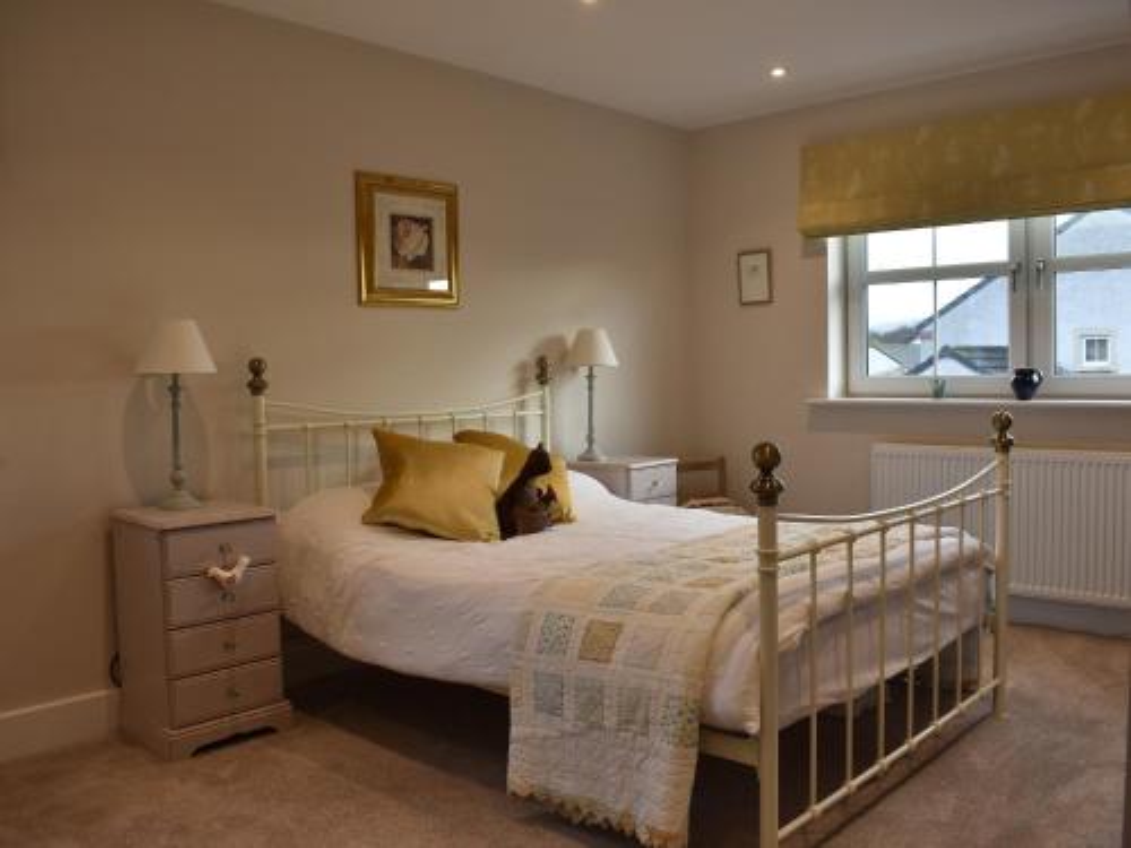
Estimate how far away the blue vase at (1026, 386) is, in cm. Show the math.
Edges: (1026, 367), (1026, 400)
Real span: about 14.0 cm
Span in pixels = 400 - 367 = 33 px
Focal length: about 1030 px
Depth = focal length * real span / span in pixels = 1030 * 14.0 / 33 = 437.0 cm
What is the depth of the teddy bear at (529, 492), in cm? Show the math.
Edges: (537, 445), (536, 532)
Real span: about 29.6 cm
Span in pixels = sqrt((537 - 536)^2 + (532 - 445)^2) = 87 px
Depth = focal length * real span / span in pixels = 1030 * 29.6 / 87 = 350.4 cm
